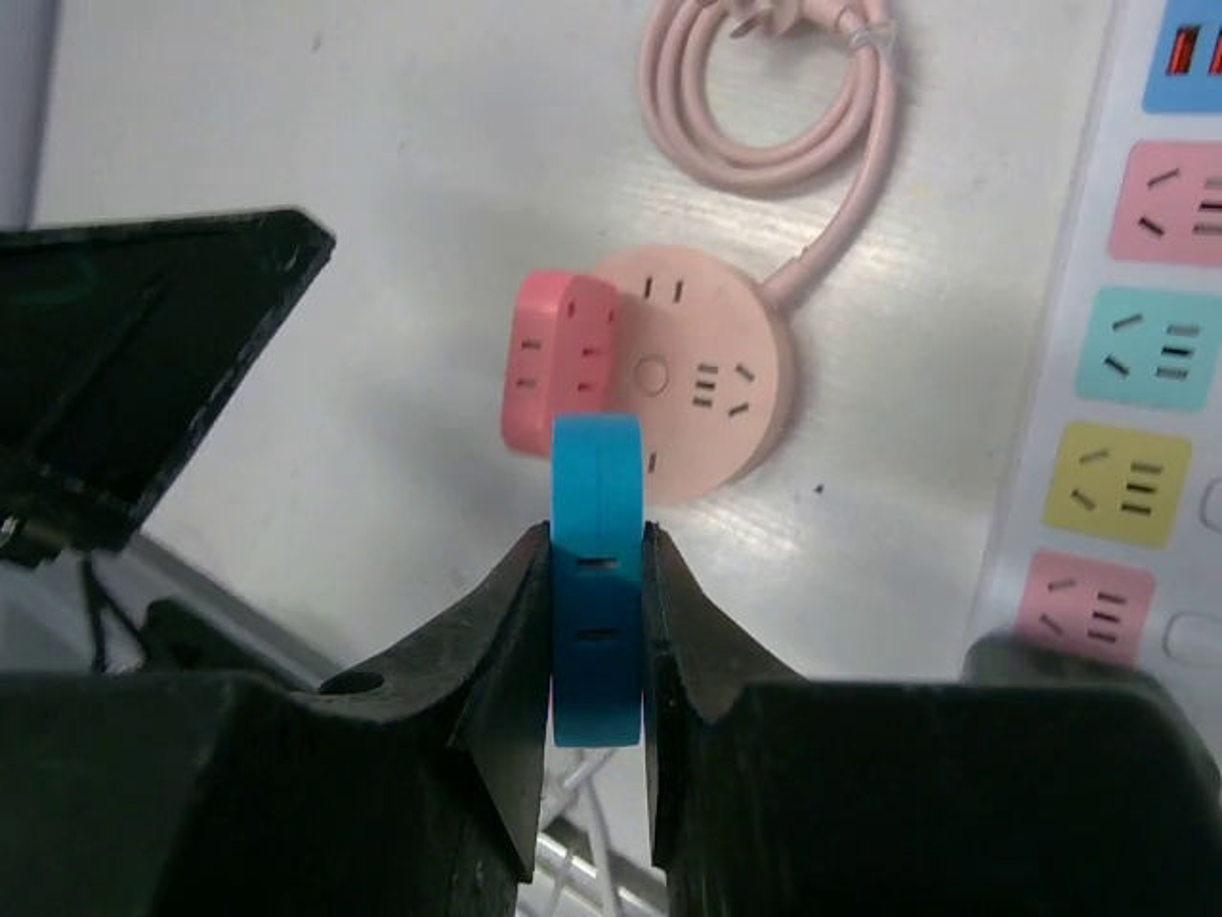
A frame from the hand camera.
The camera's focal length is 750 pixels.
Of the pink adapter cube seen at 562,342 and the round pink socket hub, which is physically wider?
round pink socket hub
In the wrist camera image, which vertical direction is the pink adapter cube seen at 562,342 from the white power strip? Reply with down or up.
up
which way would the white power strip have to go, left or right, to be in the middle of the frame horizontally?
left
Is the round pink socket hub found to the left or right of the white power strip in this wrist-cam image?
left
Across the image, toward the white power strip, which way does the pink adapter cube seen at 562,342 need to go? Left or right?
right
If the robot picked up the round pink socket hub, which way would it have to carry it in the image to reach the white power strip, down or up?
down
